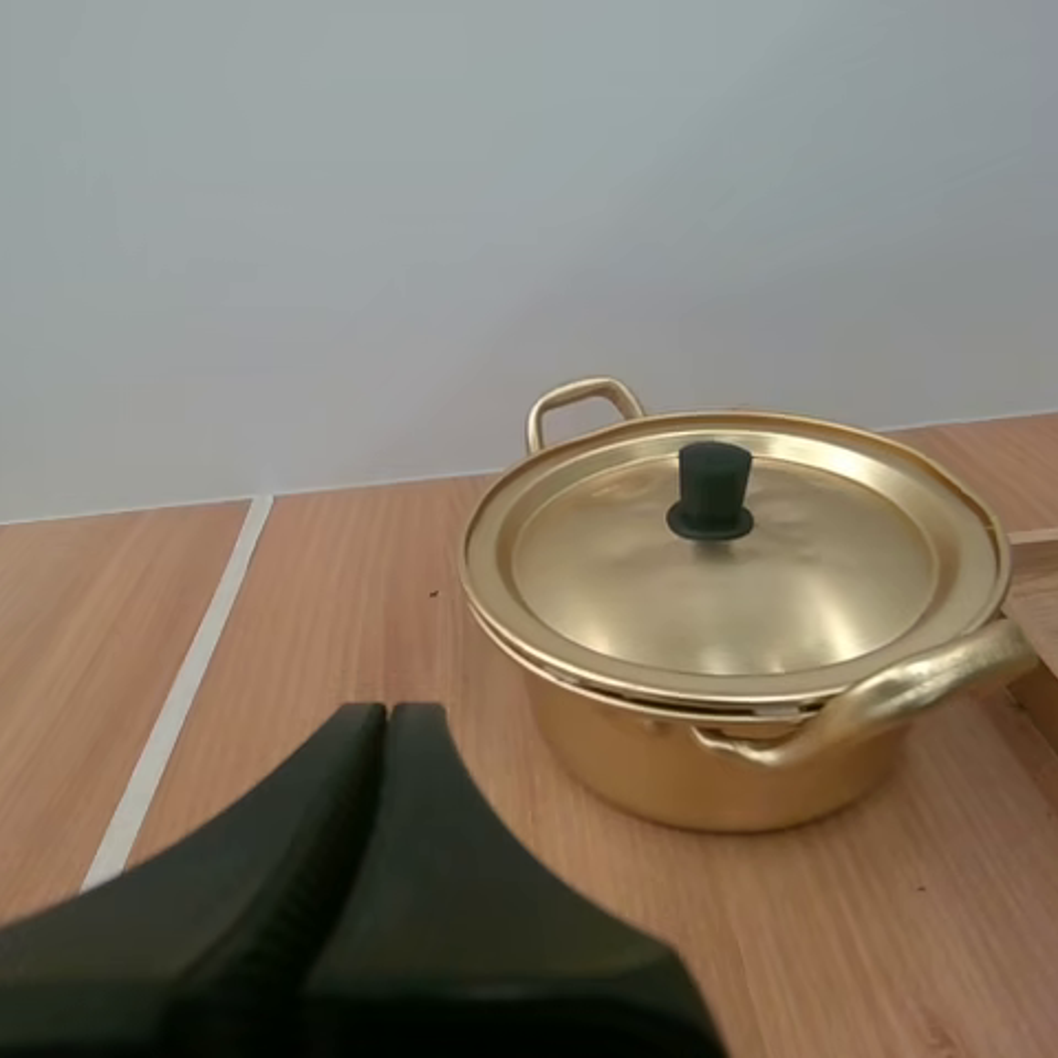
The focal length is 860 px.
- Which vertical edge of the picture, right or left, is furthest from the black knob?
Options: right | left
- left
- Cutting the print down the middle and keeping only the right piece, would you still have most of the black knob?
Options: yes | no
- yes
- Suppose a life-size photo of the pot seen at (x=728, y=596) is scaled to the real-world size of the black knob. Does it get reduced?
Options: yes | no
- yes
- Pulling the pot seen at (x=728, y=596) toward the side edge of the photo it's closest to: left or right?
Options: right | left
- right
- From one position equally far from both, which of the black knob or the pot seen at (x=728, y=596) would still fit entirely in the frame at a tighter zoom?
Options: the pot | the black knob
- the black knob
